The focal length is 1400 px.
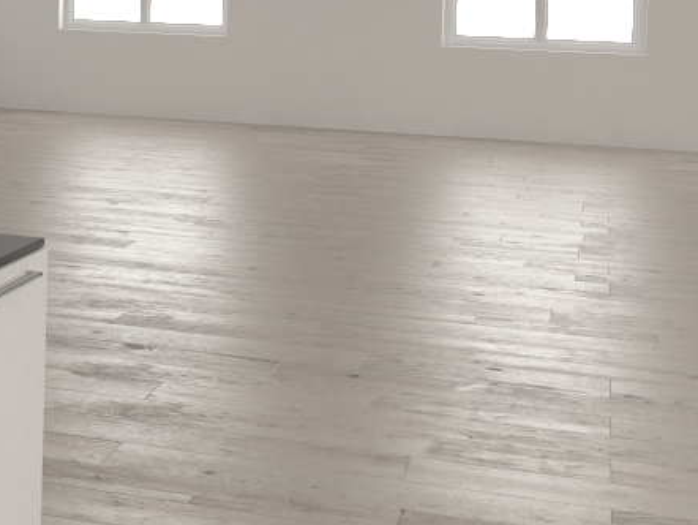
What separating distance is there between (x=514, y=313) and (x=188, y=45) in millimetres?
7629

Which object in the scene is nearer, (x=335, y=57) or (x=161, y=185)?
(x=161, y=185)

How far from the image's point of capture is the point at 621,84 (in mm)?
12731

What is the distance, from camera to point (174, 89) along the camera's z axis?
44.2ft

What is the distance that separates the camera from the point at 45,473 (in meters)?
4.16

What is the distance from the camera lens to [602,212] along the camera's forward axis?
30.4ft

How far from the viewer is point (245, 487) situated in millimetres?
4168

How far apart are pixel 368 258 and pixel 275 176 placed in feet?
9.19

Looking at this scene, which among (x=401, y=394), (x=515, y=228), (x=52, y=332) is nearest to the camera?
(x=401, y=394)

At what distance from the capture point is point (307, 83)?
1322 centimetres

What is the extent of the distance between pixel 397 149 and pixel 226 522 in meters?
8.22

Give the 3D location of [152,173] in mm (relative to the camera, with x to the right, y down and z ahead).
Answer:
(-1397, -621, 9961)

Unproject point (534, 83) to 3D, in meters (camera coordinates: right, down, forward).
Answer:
(1.68, -1.62, 12.86)

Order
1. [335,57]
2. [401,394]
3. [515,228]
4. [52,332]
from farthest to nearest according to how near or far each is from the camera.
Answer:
[335,57] > [515,228] > [52,332] > [401,394]

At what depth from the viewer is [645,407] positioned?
520 centimetres

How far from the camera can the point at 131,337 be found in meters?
5.65

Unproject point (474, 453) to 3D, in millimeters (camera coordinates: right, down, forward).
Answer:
(380, 579, 4600)

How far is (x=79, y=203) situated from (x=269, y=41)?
5.01 m

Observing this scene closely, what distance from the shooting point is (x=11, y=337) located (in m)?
2.89

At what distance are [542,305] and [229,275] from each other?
4.80 ft

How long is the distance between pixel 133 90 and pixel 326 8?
6.86ft

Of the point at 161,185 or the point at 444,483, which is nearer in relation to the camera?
the point at 444,483

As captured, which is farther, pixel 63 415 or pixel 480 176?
pixel 480 176
